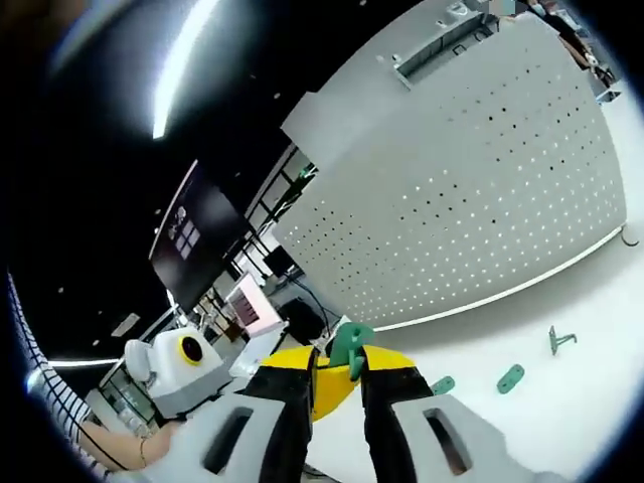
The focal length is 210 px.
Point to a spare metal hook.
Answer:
(559, 339)

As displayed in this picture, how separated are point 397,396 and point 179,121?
2.656 m

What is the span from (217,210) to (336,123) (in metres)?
2.504

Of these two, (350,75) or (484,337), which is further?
(350,75)

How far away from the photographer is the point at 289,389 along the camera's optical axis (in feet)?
0.208

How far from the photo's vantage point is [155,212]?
2.007m

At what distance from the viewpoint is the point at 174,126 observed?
1532 mm

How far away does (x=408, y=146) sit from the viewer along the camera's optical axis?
26.3cm

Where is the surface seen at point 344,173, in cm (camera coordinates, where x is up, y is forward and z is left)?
(12.1, 33.6, -1.7)

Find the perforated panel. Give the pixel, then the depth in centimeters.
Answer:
[473,191], 24.9 centimeters

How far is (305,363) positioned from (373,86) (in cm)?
292.4

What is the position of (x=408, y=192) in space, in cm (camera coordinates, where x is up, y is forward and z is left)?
(8.2, 30.2, -11.1)

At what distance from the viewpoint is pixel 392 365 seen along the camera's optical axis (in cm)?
8.4

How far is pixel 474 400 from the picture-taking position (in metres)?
0.190

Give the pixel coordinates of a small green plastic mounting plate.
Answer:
(350,347)

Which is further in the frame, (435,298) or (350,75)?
(350,75)

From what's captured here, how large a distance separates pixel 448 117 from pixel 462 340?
1.175 feet

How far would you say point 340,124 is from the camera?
2.524 metres

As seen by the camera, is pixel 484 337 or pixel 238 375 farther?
pixel 238 375

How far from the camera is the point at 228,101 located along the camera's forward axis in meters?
1.824

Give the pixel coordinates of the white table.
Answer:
(564, 413)
